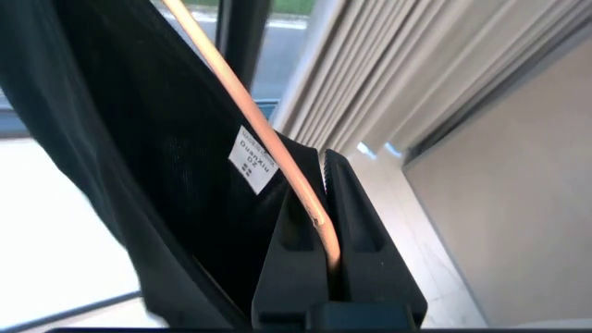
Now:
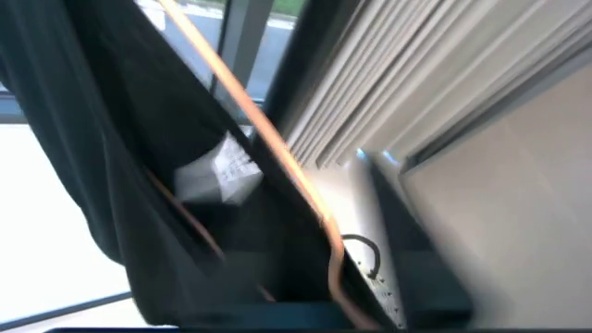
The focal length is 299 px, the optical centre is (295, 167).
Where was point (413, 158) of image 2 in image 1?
[416, 149]
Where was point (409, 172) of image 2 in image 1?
[410, 164]
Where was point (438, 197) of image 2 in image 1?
[440, 187]
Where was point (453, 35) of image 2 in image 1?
[442, 24]
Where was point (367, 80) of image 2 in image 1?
[359, 73]
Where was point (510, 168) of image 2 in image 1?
[508, 154]
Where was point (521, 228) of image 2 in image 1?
[522, 213]
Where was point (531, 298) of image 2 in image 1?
[535, 283]
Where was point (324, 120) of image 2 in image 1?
[319, 116]
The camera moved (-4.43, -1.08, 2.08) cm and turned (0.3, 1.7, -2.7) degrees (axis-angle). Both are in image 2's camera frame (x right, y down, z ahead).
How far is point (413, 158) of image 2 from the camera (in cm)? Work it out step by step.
In image 1: (416, 149)
Lens distortion: small
Corrected for the turn = (416, 149) rotated by (-0.3, -1.7, 2.7) degrees = (406, 156)
Shift in x = 406 - 413 = -7 px, too small to triangulate
Depth by eye ≈ 162.6 cm
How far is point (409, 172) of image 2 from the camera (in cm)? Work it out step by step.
In image 1: (410, 164)
Lens distortion: small
Corrected for the turn = (410, 164) rotated by (-0.3, -1.7, 2.7) degrees = (400, 171)
Shift in x = 400 - 409 = -9 px, too small to triangulate
Depth by eye ≈ 164.4 cm
